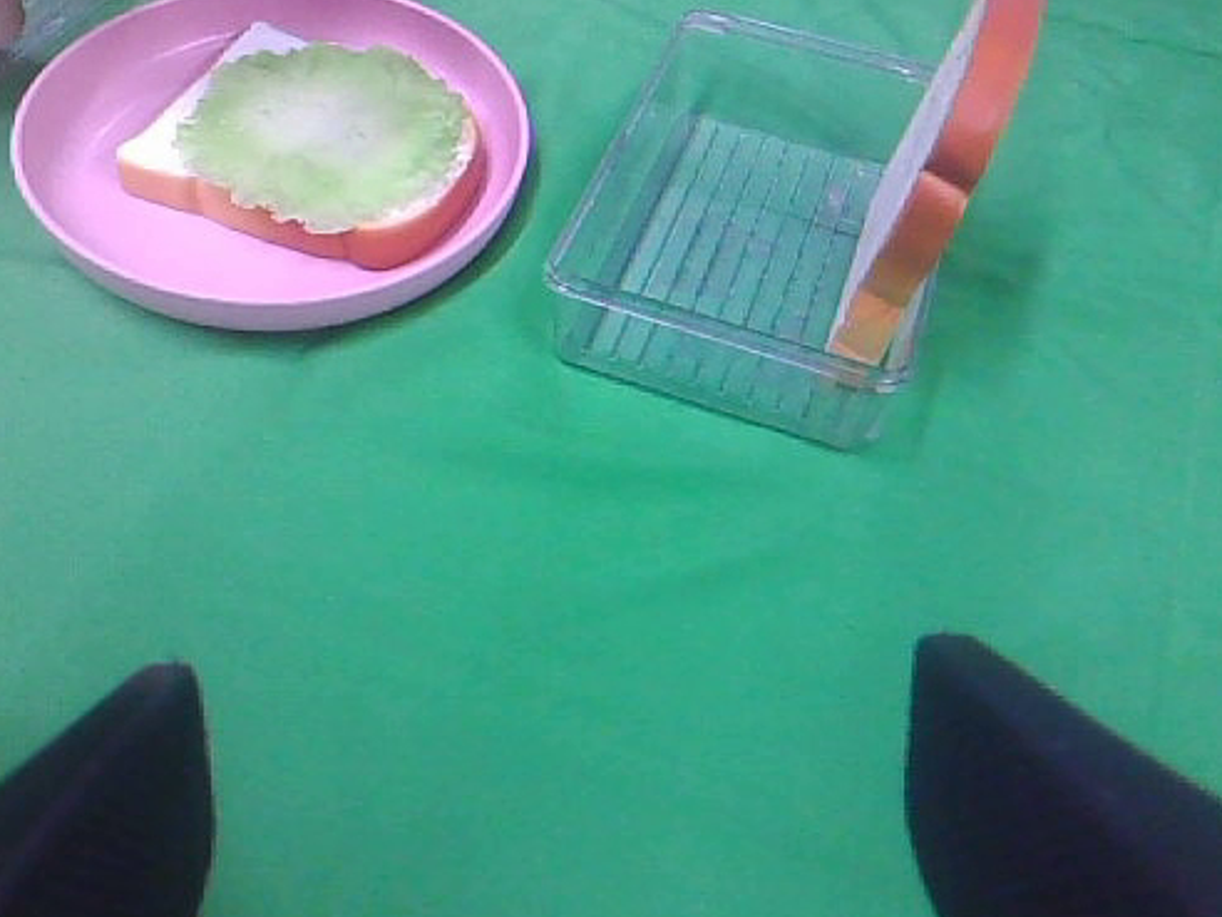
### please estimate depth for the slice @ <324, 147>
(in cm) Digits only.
49.6

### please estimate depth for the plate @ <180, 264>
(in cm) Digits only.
48.9

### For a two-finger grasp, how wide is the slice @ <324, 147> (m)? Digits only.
0.134

